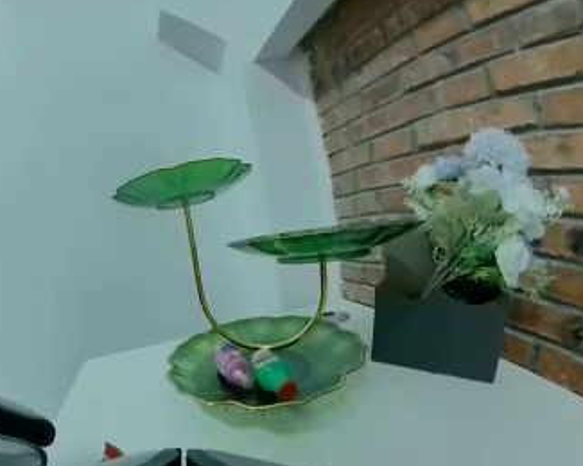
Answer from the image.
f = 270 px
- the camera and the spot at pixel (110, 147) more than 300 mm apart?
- Yes.
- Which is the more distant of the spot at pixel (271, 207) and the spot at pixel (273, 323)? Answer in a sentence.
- It would be the spot at pixel (271, 207).
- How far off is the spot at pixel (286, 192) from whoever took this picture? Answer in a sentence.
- It's 785 mm away.
